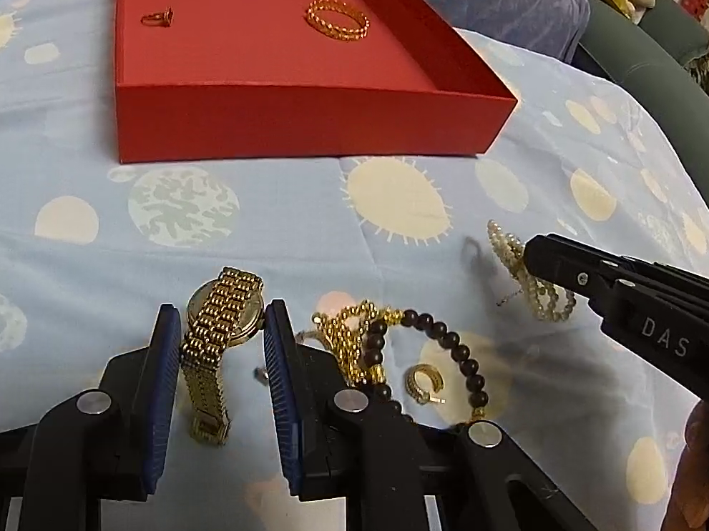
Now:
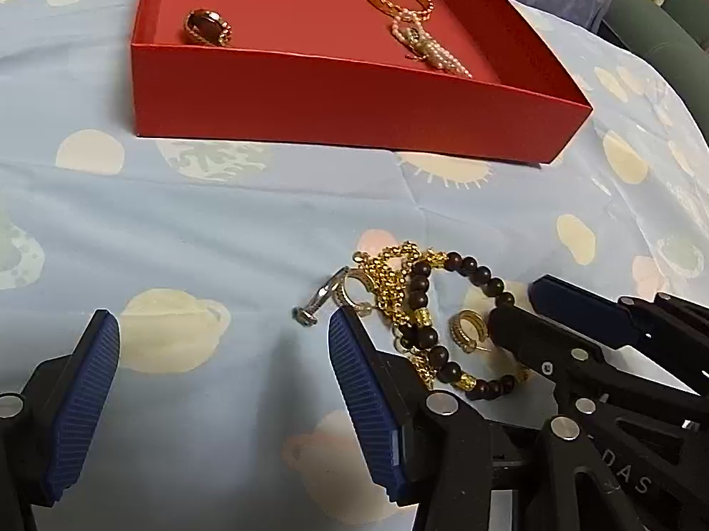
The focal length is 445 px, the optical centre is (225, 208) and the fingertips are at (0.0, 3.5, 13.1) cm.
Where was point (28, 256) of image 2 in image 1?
[12, 322]
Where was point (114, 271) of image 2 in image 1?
[91, 336]
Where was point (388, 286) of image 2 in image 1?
[345, 345]
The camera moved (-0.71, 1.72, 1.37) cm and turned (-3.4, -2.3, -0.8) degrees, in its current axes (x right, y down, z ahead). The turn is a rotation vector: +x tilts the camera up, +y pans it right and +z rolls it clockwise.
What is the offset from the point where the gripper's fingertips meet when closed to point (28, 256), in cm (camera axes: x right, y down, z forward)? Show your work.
Same point in image 1: (12, 322)
Lens distortion: too large to triangulate
Depth ≈ 15.0 cm
Right of the camera ≈ -7.2 cm
Down from the camera ≈ 1.7 cm
From the fingertips = (right, down, depth) - fingertips = (-7.2, 1.7, 15.0) - (0.0, 3.5, 13.1) = (-7.2, -1.8, 1.9) cm
Between the fingers? no
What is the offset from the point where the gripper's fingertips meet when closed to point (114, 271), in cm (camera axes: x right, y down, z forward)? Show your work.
Same point in image 1: (91, 336)
Lens distortion: too large to triangulate
Depth ≈ 15.2 cm
Right of the camera = (x - centre x) × depth / focal length = (114 - 225) × 15.2 / 445 = -3.8 cm
Down from the camera = (y - centre y) × depth / focal length = (271 - 208) × 15.2 / 445 = 2.2 cm
From the fingertips = (right, down, depth) - fingertips = (-3.8, 2.2, 15.2) - (0.0, 3.5, 13.1) = (-3.8, -1.3, 2.1) cm
Between the fingers? no
